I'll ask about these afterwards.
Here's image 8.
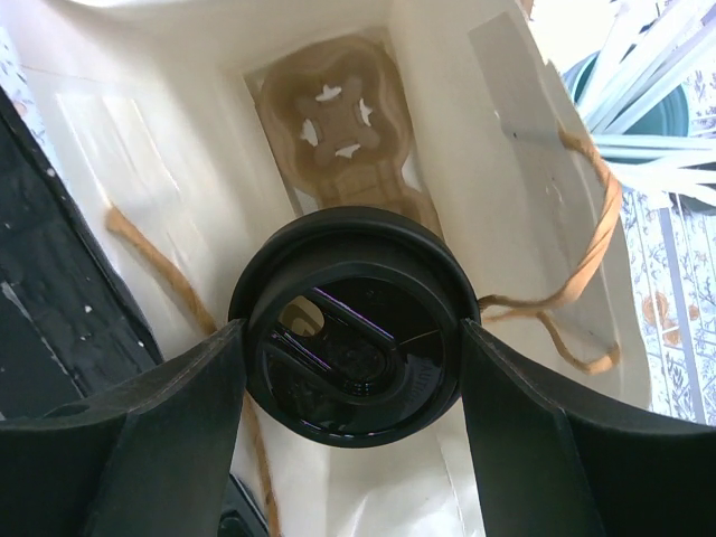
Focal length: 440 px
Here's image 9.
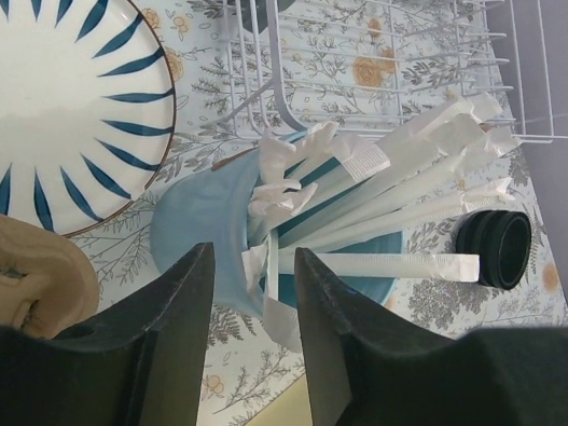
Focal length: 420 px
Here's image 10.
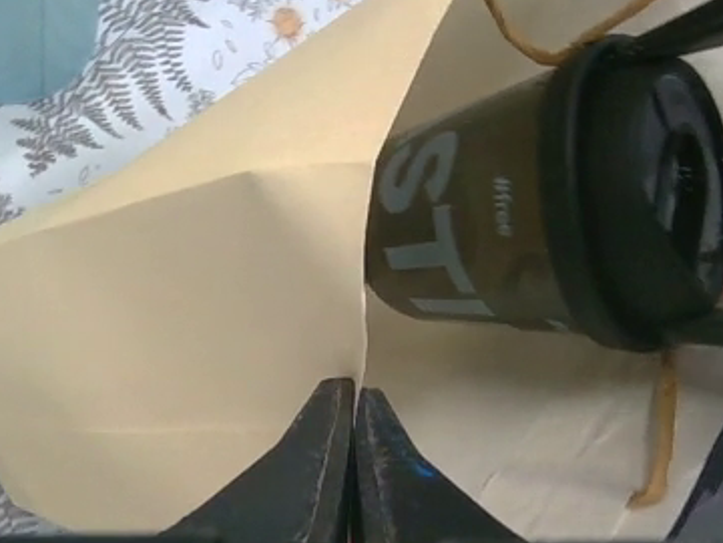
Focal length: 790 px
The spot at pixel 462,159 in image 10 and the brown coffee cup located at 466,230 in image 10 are two centimetres apart.
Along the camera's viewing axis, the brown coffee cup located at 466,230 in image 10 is twenty-two centimetres out.
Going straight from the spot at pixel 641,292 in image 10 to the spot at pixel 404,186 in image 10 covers eight centimetres.
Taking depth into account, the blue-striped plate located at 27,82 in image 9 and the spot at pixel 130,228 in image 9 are twelve centimetres apart.
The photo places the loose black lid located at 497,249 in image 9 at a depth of forty-seven centimetres.
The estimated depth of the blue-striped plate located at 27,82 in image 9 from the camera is twenty-seven centimetres.
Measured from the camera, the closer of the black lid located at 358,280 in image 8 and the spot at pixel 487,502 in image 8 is the spot at pixel 487,502 in image 8.
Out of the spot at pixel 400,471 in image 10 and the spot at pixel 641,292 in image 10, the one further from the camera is the spot at pixel 641,292 in image 10.
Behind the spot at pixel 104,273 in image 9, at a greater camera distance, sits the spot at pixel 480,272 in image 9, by nineteen centimetres.
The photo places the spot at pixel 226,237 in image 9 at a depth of twenty centimetres.
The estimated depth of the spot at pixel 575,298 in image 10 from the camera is twenty centimetres.
